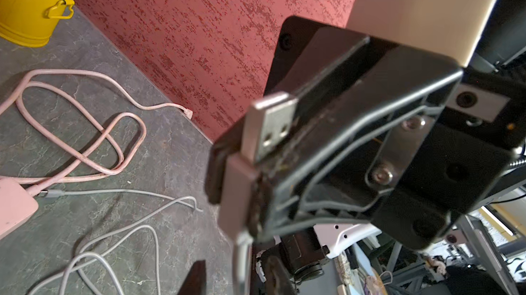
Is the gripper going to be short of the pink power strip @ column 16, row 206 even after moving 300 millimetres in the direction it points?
No

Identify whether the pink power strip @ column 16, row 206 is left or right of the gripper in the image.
Left

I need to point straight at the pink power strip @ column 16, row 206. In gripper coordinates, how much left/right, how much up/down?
217 millimetres to the left and 79 millimetres down

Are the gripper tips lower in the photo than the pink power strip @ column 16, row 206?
Yes

